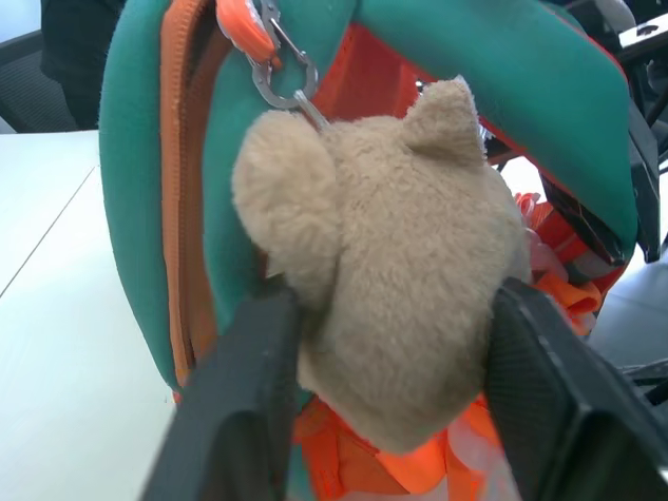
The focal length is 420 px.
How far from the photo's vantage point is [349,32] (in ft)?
0.382

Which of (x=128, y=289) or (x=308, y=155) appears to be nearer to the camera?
(x=308, y=155)

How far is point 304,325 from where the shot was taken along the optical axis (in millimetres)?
85

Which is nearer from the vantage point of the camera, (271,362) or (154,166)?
(271,362)

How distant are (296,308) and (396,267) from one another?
21 mm

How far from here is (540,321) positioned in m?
0.071

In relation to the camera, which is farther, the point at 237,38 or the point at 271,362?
the point at 237,38

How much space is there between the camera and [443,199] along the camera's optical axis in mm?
86

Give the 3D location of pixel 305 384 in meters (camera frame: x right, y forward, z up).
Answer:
(-0.006, 0.093, -0.030)

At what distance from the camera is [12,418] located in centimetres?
26.5

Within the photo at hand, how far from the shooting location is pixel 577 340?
67 mm

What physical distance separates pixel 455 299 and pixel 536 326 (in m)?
0.015

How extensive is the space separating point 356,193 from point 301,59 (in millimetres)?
39

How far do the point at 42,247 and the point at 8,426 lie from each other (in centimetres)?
19.0

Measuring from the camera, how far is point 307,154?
0.281ft

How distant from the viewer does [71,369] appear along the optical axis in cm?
29.2

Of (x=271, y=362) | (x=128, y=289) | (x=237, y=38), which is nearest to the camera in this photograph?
(x=271, y=362)

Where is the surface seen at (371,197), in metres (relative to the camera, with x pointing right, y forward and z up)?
(0.008, 0.085, 0.011)

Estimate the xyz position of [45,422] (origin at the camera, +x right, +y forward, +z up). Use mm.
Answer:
(-184, 263, -110)

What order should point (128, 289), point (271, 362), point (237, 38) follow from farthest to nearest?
point (128, 289) > point (237, 38) > point (271, 362)

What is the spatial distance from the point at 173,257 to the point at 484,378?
0.084m

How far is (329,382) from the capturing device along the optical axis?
87mm

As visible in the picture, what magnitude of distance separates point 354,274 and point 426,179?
0.083ft
